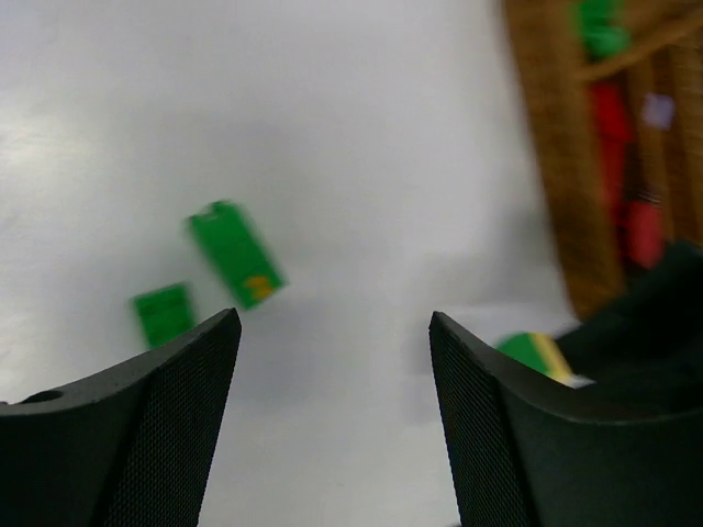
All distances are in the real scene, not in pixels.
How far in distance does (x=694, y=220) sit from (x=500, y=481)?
558mm

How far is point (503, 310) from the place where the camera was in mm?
413

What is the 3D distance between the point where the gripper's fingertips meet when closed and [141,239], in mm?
155

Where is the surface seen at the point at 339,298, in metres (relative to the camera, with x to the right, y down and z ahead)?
(-0.007, 0.024, 0.320)

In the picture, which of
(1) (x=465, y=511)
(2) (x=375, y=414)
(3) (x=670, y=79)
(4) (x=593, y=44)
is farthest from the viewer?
(3) (x=670, y=79)

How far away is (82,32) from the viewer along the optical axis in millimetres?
222

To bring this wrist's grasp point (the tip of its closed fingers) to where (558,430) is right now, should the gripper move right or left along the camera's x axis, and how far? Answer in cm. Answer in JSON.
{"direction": "right", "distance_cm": 3.4}

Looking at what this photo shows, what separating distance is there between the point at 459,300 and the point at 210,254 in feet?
0.754

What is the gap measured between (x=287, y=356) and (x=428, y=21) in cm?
27.5

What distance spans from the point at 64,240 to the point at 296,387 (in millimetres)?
173

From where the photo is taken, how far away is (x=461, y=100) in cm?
35.7

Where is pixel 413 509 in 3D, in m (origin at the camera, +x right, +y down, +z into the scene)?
(0.057, 0.220, 0.385)

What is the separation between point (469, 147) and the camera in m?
0.367

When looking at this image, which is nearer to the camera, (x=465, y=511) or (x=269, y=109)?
(x=465, y=511)

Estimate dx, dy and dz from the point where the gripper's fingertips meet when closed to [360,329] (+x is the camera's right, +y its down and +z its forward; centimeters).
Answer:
(1.4, 3.1, 18.3)

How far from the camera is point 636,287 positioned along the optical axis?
0.240m

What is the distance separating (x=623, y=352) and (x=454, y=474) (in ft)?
0.647

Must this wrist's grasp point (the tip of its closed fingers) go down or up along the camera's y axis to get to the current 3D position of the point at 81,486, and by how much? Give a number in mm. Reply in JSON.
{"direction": "down", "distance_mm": 17}

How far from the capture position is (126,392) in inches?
3.07

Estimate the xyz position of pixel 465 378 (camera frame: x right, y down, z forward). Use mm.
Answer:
(28, 27, 103)

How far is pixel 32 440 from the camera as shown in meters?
0.054

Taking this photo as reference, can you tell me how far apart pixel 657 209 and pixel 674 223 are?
124mm

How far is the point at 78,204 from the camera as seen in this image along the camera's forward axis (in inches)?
9.06

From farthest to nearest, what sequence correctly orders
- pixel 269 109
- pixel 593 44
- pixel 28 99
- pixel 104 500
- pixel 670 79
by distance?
pixel 670 79
pixel 593 44
pixel 269 109
pixel 28 99
pixel 104 500

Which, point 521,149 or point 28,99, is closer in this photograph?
point 28,99

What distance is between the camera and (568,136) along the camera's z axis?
371 millimetres

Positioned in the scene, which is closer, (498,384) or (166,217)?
(498,384)
